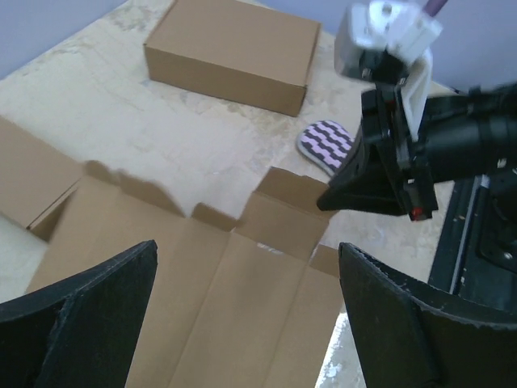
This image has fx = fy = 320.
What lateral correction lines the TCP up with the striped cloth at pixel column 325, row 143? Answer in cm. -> 11 to the right
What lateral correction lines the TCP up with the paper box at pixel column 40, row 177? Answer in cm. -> 25 to the left
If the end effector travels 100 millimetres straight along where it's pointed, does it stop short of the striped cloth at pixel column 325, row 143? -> Yes.
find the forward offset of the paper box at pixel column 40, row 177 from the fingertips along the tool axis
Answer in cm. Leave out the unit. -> 18
